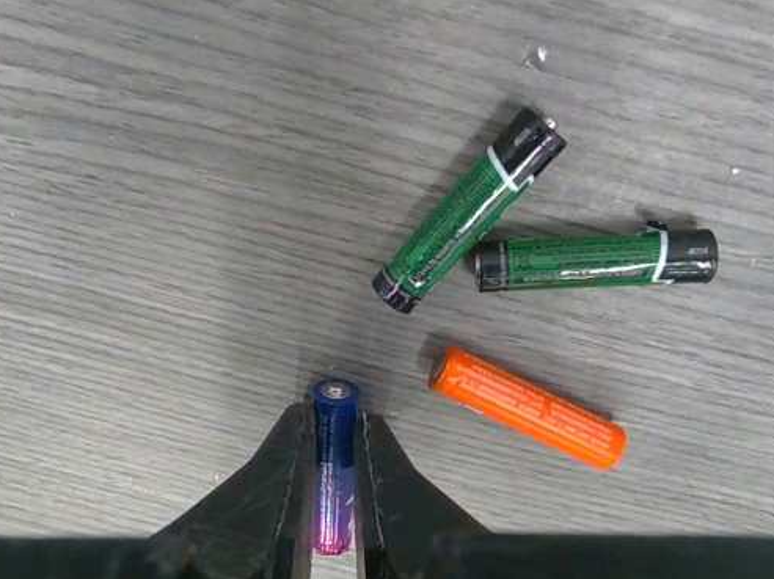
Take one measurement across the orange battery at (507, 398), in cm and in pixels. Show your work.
Physical size ≈ 4.4 cm
Opposite edges: (436, 364), (622, 454)
Size in the image = √((622 - 436)² + (454 - 364)²) = 207 px
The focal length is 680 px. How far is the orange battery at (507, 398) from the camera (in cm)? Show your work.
Distance from the camera = focal length × physical size / size in the image = 680 × 4.4 / 207 = 14.5 cm
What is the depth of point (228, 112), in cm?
12.5
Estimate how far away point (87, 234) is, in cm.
13.8
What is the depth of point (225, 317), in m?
0.144
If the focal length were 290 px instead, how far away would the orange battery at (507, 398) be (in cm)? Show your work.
Distance from the camera = focal length × physical size / size in the image = 290 × 4.4 / 207 = 6.2 cm
